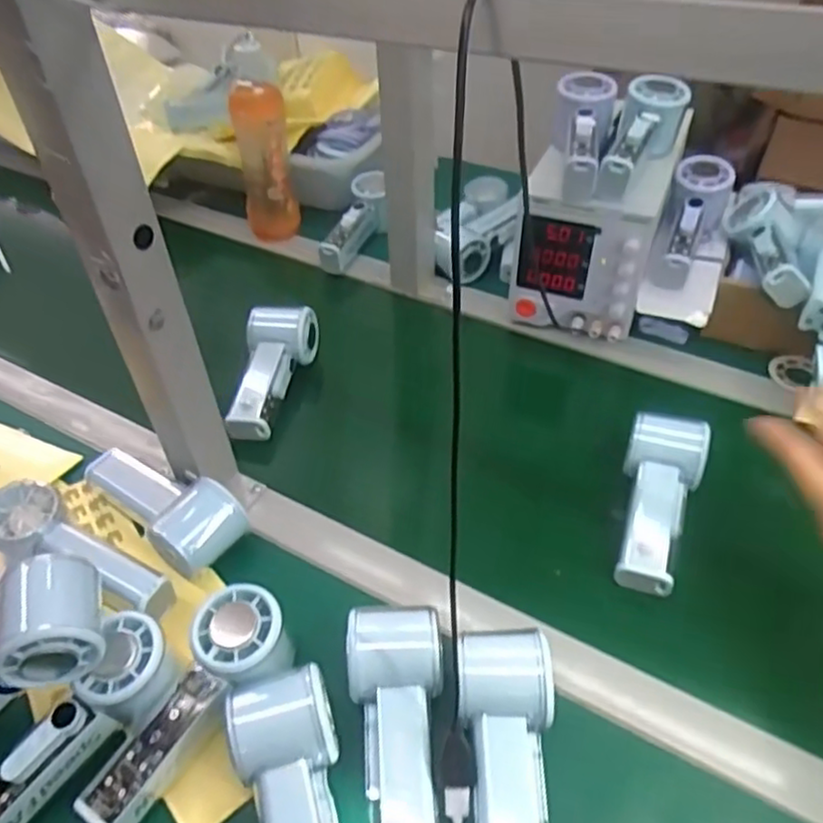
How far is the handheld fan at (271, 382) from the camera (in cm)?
65.1
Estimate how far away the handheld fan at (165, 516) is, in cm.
53.8
